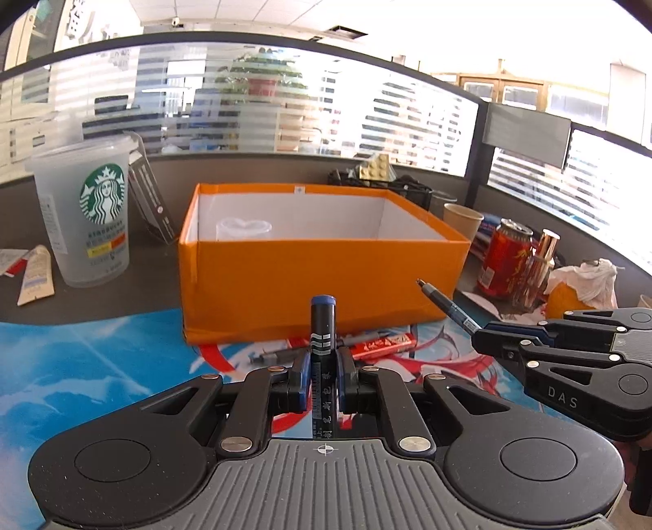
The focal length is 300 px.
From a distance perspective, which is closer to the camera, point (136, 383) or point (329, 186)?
point (136, 383)

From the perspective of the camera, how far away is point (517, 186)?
596 mm

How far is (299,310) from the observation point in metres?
0.27

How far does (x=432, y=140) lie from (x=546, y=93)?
13.327ft

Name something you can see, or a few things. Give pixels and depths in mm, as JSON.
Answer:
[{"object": "red pen", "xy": [383, 345], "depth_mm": 286}, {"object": "grey pen", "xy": [281, 355], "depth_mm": 257}, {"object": "open orange box", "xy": [322, 281], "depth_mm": 262}]

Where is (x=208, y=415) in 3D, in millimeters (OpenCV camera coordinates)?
(-33, 38, 75)

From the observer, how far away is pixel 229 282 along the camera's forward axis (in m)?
0.24

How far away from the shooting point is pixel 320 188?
16.57 inches

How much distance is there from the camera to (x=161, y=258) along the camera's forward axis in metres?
0.40

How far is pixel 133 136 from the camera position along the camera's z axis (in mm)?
312

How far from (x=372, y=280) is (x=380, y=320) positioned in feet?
0.18

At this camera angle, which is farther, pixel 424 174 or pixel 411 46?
pixel 411 46

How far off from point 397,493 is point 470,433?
26 millimetres

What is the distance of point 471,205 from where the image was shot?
2.386 ft

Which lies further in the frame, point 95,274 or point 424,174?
point 424,174

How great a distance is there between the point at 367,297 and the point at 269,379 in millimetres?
203

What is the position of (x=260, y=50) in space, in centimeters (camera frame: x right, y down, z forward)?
(-11.4, -39.1, 39.6)

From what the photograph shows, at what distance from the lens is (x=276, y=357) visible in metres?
0.25
